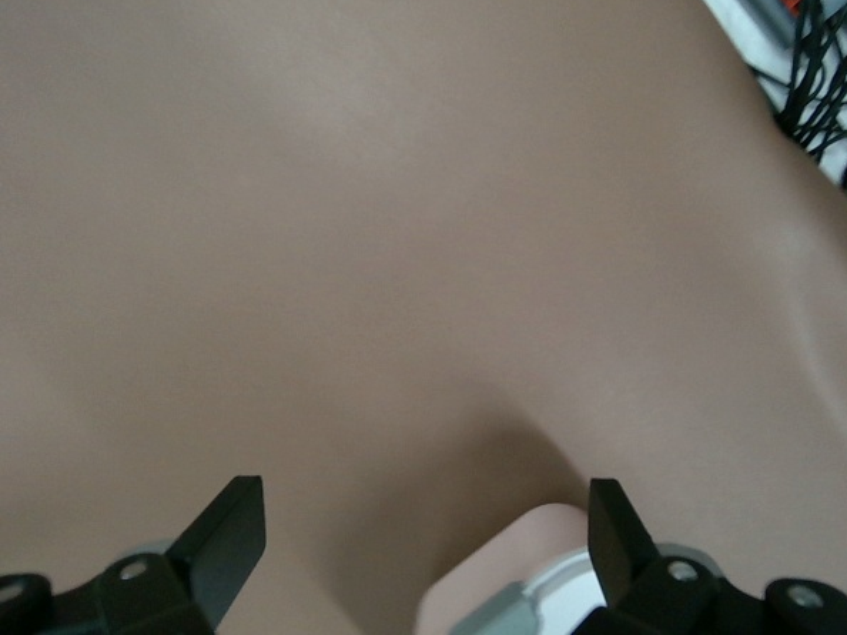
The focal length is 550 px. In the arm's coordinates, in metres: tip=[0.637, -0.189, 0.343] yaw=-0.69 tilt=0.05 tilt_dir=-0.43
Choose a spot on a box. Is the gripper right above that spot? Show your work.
Box: pixel (501, 571)
Spot straight below the gripper: (430, 339)
Gap right in the picture ≈ 0.051 m
Gap up in the picture ≈ -0.175 m
Picture right, in the arm's axes = (cos(yaw), sin(yaw)) = (cos(-0.69), sin(-0.69)) = (0.771, -0.637)
Picture up, in the arm's axes = (-sin(yaw), cos(yaw)) = (0.637, 0.771)
Move = gap right * picture right + gap up * picture up = 0.051 * (0.771, -0.637) + (-0.175) * (0.637, 0.771) = (-0.072, -0.167) m
Goal = tip + move = (0.637, -0.189) + (-0.072, -0.167) = (0.565, -0.356) m
Distance to move = sqrt((-0.072)^2 + (-0.167)^2) = 0.182 m
Lined up (within 0.02 m)? 0.182 >= 0.02, so no
